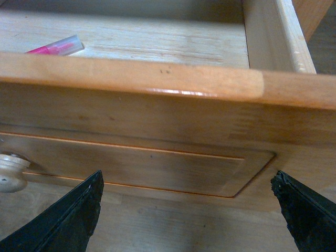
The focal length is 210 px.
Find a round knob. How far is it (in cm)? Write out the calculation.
Location: (10, 170)
Edge pixels: (15, 155), (15, 191)
Size in the image = 191 - 155 = 36 px
Physical size: about 2.2 cm
Depth = focal length * physical size / size in the image = 210 * 2.2 / 36 = 12.8 cm
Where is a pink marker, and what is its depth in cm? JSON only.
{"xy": [55, 48], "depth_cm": 22.4}
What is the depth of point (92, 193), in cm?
8.5
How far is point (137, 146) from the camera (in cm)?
9.5
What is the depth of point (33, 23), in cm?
25.9
